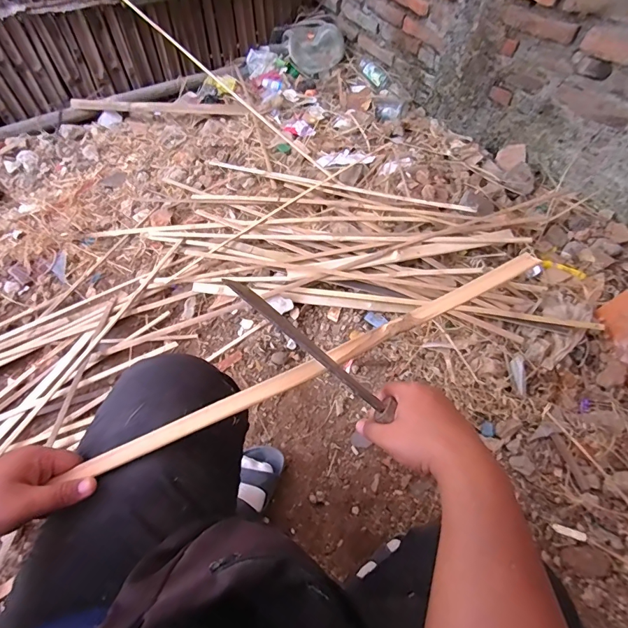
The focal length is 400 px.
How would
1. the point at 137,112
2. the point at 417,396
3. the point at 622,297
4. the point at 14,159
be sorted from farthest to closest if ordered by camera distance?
the point at 137,112, the point at 14,159, the point at 622,297, the point at 417,396

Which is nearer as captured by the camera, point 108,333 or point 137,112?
point 108,333

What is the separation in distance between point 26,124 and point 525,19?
1.538 m

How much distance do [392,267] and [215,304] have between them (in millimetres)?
454

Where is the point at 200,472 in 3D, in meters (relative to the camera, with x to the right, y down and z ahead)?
(-0.123, 0.172, 0.437)

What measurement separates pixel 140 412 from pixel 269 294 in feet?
1.871

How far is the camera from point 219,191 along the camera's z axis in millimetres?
1232

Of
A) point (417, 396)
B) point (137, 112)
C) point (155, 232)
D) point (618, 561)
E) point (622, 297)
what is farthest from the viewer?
point (137, 112)

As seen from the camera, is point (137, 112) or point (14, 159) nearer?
point (14, 159)

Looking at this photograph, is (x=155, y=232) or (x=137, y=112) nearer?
(x=155, y=232)

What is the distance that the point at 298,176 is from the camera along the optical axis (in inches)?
49.43

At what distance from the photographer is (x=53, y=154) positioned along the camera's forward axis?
1300 millimetres

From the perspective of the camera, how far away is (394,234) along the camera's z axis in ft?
3.547

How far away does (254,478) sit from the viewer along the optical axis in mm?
759

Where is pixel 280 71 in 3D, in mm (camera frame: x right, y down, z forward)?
(-130, -945, 1575)

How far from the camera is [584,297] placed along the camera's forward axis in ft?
3.197

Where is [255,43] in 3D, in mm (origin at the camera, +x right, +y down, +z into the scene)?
(-235, -1089, 1623)

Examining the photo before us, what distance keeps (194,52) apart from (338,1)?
60.4 centimetres

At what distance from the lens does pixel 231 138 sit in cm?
137.9

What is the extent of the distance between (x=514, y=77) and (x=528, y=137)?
0.177 meters

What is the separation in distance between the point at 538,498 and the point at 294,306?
2.157 ft

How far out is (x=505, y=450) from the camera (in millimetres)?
847

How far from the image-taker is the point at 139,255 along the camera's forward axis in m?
1.125
